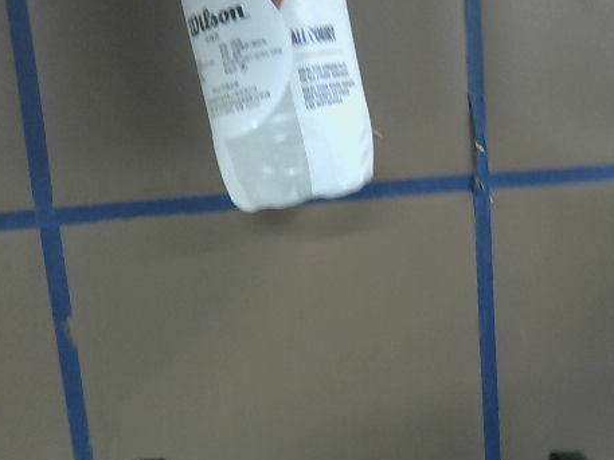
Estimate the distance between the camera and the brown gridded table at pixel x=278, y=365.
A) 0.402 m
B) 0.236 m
A
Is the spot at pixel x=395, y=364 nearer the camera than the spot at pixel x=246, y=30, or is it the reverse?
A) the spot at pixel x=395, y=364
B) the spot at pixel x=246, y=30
B
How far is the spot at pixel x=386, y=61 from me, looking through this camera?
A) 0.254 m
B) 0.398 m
B
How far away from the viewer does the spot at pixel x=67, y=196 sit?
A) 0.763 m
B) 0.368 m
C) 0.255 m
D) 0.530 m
B
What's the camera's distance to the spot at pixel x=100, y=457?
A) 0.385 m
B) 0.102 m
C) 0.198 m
A
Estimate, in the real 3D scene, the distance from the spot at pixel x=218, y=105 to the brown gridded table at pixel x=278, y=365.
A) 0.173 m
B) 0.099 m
A
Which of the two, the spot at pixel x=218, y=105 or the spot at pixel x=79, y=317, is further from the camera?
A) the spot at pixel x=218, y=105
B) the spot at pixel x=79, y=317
B
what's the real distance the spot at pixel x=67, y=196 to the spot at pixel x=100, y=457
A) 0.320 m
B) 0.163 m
B
